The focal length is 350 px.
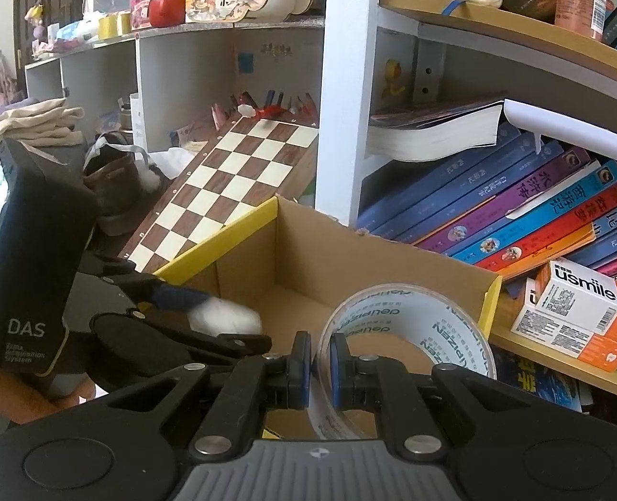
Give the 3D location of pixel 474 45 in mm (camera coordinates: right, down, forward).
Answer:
(175, -220, 305)

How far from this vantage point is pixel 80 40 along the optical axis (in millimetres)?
550

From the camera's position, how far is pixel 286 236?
38.7cm

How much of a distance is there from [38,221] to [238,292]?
286 mm

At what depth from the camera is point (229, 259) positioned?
0.333 metres

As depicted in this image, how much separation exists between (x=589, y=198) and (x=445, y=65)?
30.7cm

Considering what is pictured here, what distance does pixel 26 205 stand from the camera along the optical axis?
8.0 centimetres

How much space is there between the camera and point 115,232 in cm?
41.1

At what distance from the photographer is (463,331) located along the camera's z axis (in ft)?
0.478

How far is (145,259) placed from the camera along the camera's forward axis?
1.221 ft

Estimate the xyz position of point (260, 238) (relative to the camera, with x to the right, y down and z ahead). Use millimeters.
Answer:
(-50, -13, 368)

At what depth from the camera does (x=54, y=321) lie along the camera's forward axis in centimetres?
10.3

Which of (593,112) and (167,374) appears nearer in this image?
(167,374)

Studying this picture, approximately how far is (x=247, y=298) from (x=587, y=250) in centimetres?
37.8

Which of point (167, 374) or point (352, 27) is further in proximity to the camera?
point (352, 27)

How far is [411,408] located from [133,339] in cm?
12.2

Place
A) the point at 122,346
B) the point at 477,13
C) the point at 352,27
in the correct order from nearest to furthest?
the point at 122,346
the point at 477,13
the point at 352,27

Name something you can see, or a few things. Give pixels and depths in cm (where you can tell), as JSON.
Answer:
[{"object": "clear tape roll", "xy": [405, 335]}, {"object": "white block", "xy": [226, 316], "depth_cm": 22.1}]
